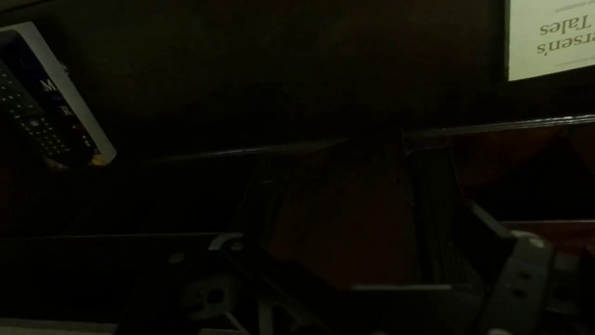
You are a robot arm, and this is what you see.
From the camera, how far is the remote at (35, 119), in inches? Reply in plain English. In camera coordinates, the remote at (35, 119) has a depth of 16.8in.
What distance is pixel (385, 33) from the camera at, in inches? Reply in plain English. From where the picture was taken, pixel (385, 33) is about 13.7in away.
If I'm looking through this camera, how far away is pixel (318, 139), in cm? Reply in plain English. Looking through the camera, pixel (318, 139) is about 44.6cm away.
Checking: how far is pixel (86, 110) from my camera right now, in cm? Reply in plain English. Along the camera's viewing axis, pixel (86, 110) is 46.4cm out.
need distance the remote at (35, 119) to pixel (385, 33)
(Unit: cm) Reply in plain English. Measured point to point, the remote at (35, 119) and pixel (385, 33) are 43.1cm apart.
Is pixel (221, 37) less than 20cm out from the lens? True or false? False
